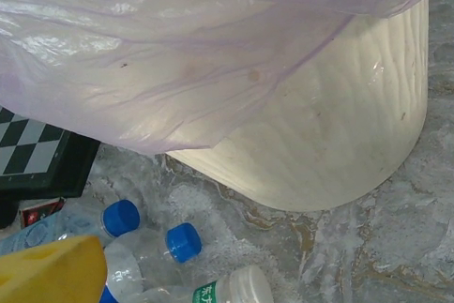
### In this wrist-cam shot, is the white cap right of the fingers? Reply YES or NO.
NO

### What forward distance along the approach axis separates the fingertips from the white cap?
4.1 inches

